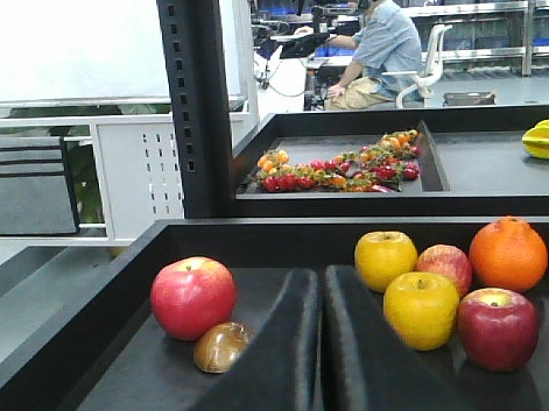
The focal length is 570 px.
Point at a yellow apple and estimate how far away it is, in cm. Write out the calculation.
Location: (420, 303)
Endpoints: (421, 271), (421, 349)
Span in the image = 349 - 271 = 78 px
Actual span ≈ 8.3 cm
Depth = focal length × actual span / span in the image = 570 × 8.3 / 78 = 60.7 cm
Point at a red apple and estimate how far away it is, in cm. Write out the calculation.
Location: (195, 292)
Endpoints: (173, 263), (212, 326)
Span in the image = √((212 - 173)² + (326 - 263)²) = 74 px
Actual span ≈ 8.4 cm
Depth = focal length × actual span / span in the image = 570 × 8.4 / 74 = 64.7 cm
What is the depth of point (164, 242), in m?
0.831
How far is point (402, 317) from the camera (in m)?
0.613
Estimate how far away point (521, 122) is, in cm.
155.0
